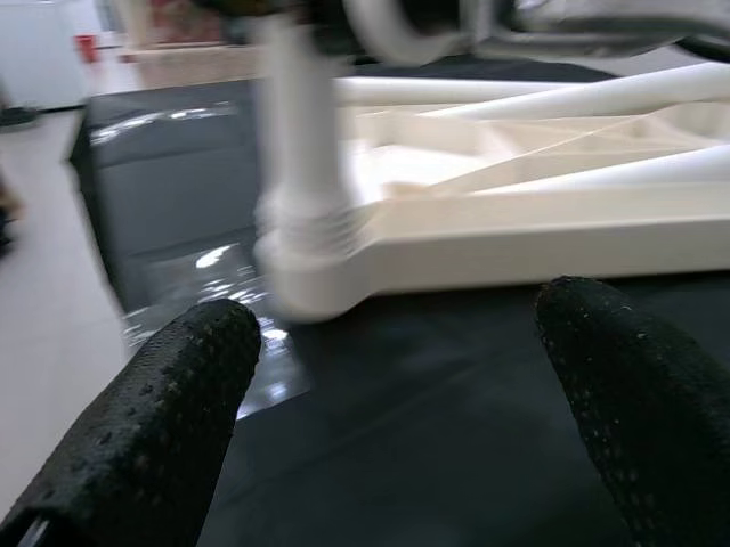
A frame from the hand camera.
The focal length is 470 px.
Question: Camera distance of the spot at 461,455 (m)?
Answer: 0.171 metres.

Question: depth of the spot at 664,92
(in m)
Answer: 0.444 metres, roughly.

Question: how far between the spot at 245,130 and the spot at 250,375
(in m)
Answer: Straight line: 0.476 metres.

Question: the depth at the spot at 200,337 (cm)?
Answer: It's 7.6 centimetres away.

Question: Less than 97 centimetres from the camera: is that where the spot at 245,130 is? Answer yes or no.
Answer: yes

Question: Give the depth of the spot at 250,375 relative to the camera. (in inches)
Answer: That's 3.8 inches.

